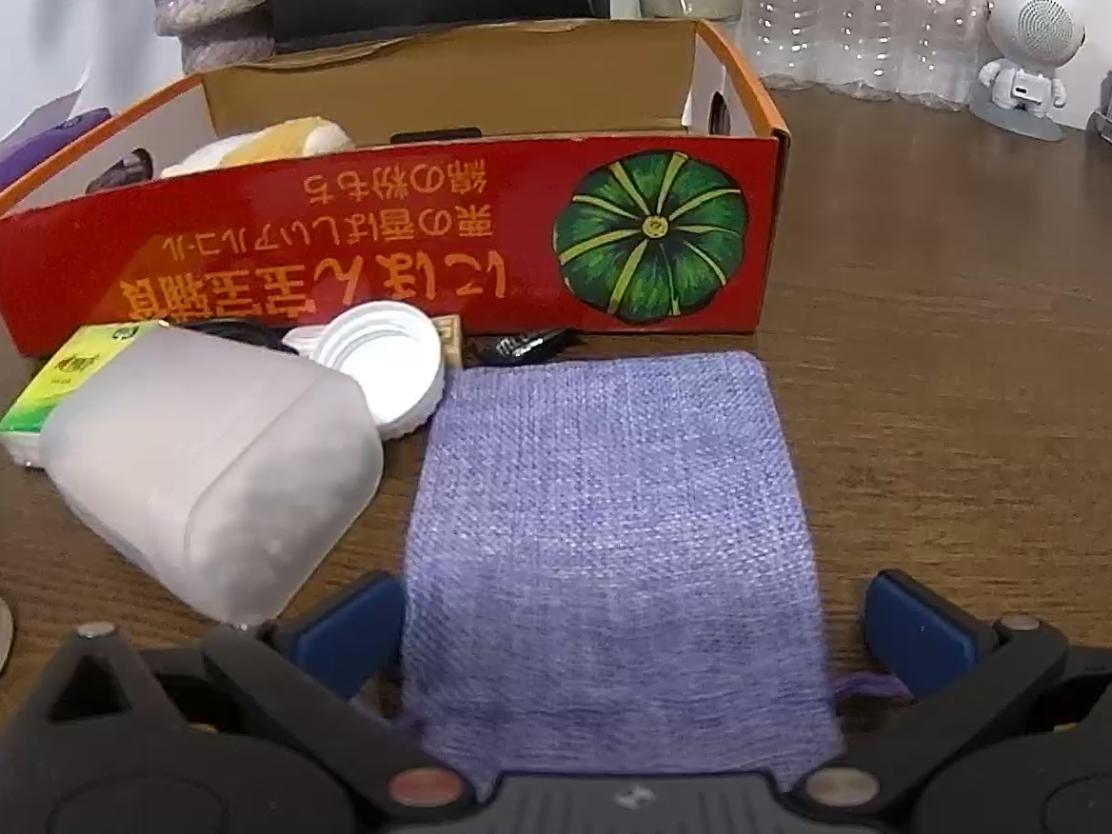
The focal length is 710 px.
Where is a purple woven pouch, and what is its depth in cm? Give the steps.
Location: (605, 536)
Endpoints: (403, 564), (816, 568)
Size in the image = sqrt((816 - 403)^2 + (568 - 564)^2) = 413 px
True size ≈ 9.5 cm
Distance from the camera = focal length * true size / size in the image = 710 * 9.5 / 413 = 16.3 cm
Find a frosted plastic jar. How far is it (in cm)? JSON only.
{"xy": [206, 477], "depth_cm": 13.1}
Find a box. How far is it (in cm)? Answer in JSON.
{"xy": [387, 245], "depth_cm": 20.9}
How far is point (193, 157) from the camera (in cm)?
27.5
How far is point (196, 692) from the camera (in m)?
0.07
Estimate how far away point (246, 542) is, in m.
0.14
